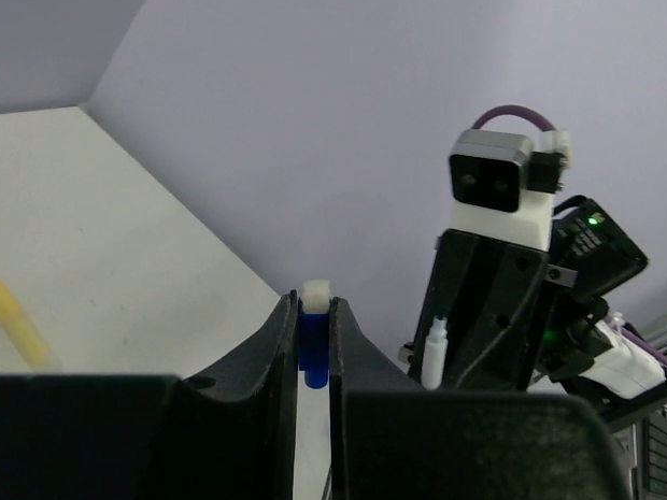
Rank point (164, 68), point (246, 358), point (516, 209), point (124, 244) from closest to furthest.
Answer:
point (246, 358)
point (516, 209)
point (124, 244)
point (164, 68)

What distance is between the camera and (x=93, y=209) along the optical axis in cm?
61.3

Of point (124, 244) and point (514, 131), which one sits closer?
point (124, 244)

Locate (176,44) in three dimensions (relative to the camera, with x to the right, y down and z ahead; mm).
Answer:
(-260, -342, 700)

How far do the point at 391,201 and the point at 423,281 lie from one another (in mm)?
167

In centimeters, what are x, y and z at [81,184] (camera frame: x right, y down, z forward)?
(-37.6, -9.8, 62.6)

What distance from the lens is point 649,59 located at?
59.3cm

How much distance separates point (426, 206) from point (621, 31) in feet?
1.20

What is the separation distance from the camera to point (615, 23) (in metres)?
0.58

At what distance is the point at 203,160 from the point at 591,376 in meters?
0.68

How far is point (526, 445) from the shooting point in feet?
0.10

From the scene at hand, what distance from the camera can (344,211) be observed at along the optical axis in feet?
2.50

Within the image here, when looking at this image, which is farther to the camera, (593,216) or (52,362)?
(52,362)

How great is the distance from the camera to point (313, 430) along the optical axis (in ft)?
2.13

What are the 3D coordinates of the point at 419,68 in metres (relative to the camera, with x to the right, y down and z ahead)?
(0.132, -0.281, 0.650)

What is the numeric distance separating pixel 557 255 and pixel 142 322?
1.619 feet

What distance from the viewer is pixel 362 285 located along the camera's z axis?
2.681 feet

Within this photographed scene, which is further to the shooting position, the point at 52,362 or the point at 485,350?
the point at 52,362

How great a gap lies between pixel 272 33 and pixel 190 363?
517 millimetres

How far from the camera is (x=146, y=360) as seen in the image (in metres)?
0.52

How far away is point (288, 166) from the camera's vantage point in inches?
29.50

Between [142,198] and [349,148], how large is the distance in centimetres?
35.7

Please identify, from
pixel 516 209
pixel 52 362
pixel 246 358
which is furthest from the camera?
pixel 52 362
